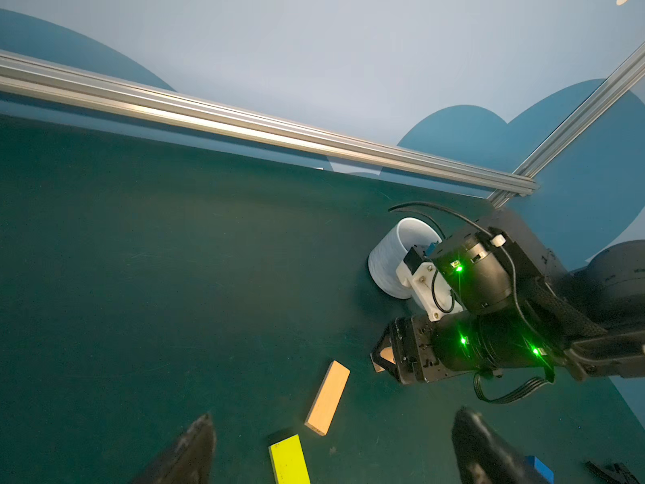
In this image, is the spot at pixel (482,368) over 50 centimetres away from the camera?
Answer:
No.
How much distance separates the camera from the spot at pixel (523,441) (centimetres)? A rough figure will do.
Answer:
Around 37 centimetres.
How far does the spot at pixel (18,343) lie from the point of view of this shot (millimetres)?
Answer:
Around 252 millimetres.
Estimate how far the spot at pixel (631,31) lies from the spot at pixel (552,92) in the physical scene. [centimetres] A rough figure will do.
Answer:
Around 13 centimetres.
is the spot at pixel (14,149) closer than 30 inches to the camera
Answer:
Yes.
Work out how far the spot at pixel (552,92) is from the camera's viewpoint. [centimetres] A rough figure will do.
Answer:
Around 58 centimetres.
